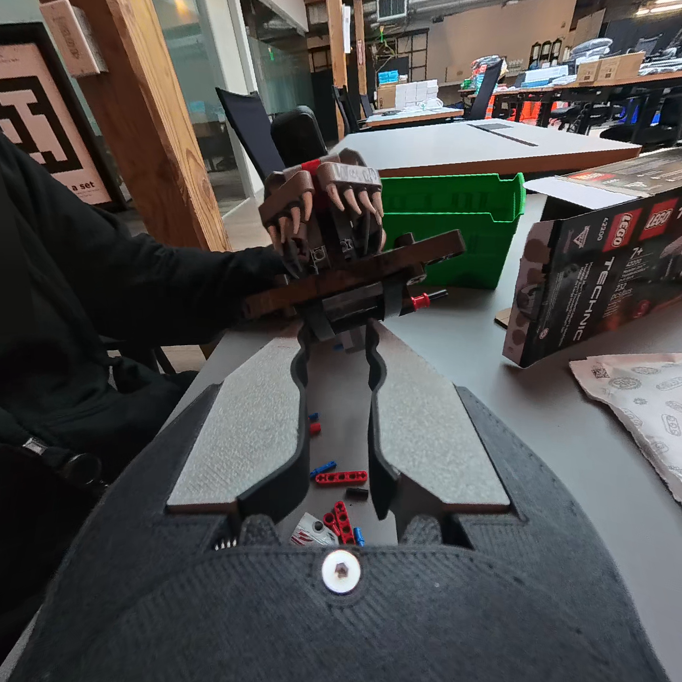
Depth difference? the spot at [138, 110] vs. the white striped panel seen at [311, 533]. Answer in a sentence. How much farther the spot at [138, 110] is than the white striped panel seen at [311, 533] from the camera: 24.4 inches.
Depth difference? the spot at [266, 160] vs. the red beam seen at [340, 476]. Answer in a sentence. How much farther the spot at [266, 160] is than the red beam seen at [340, 476] from the camera: 41.2 inches.
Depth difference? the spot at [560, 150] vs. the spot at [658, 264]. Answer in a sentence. How much farther the spot at [560, 150] is than the spot at [658, 264] from the camera: 17.9 inches.
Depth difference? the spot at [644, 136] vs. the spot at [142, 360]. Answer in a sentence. How much farther the spot at [644, 136] is than the spot at [142, 360] from the camera: 77.8 inches.
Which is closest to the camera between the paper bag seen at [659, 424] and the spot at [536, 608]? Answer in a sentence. Between the paper bag seen at [659, 424] and the spot at [536, 608], the one that comes first in depth is the spot at [536, 608].
